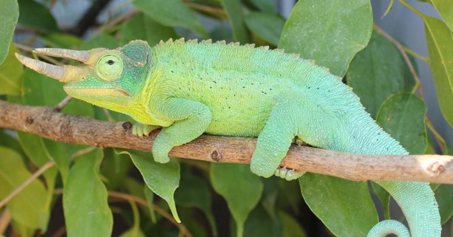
**In this picture, how far from the camera is the small twig @ (404, 57)?
[A] 39.8 cm
[B] 69.0 cm
[C] 22.9 cm
[D] 119.7 cm**
A

